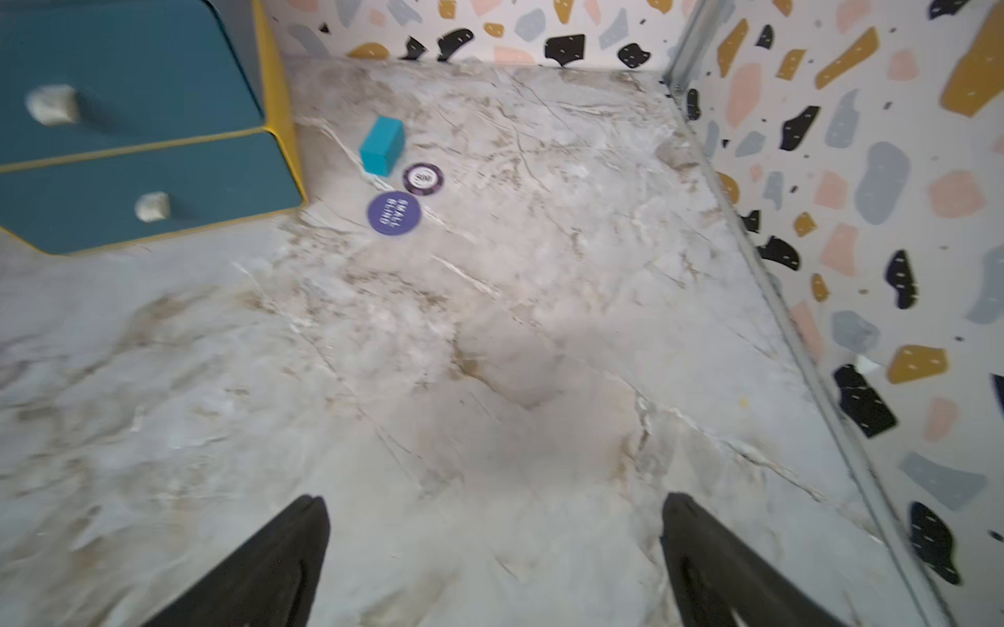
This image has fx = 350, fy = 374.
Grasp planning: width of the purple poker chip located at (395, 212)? Approx. 5 centimeters.
